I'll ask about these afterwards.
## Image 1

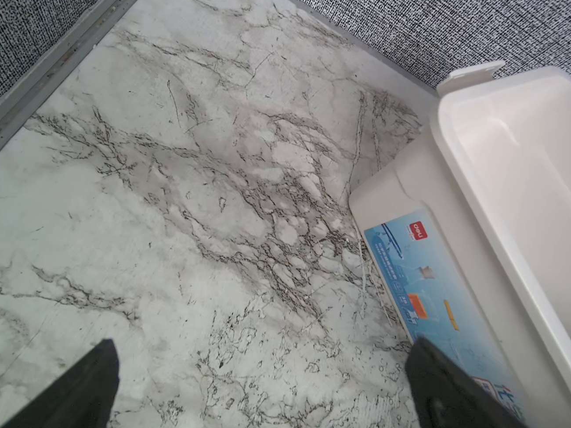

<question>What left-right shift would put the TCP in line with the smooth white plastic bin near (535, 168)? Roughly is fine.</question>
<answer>Right 0.34m</answer>
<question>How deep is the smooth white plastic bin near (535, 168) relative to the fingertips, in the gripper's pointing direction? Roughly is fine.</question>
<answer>About 0.26m</answer>
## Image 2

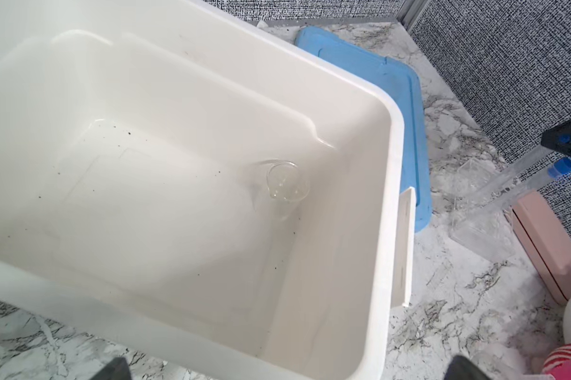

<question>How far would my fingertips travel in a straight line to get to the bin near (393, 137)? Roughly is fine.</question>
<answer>About 0.20m</answer>
